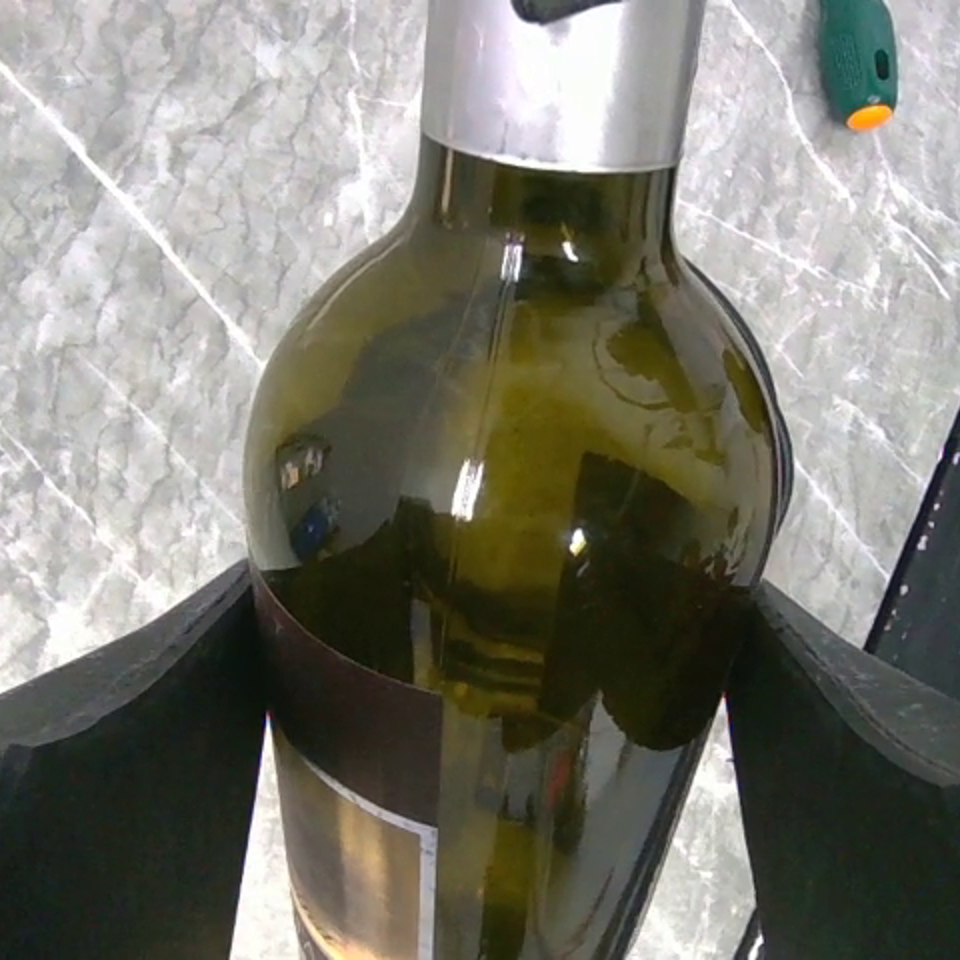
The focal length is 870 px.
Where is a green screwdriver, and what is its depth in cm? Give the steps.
Position in the image: (859, 57)
Edge pixels: (819, 66), (897, 66)
Span in pixels = 897 - 819 = 78 px
Physical span ≈ 2.9 cm
Depth = focal length × physical span / span in pixels = 870 × 2.9 / 78 = 32.3 cm
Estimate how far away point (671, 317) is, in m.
0.096
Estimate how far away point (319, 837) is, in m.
0.124
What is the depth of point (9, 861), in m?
0.066
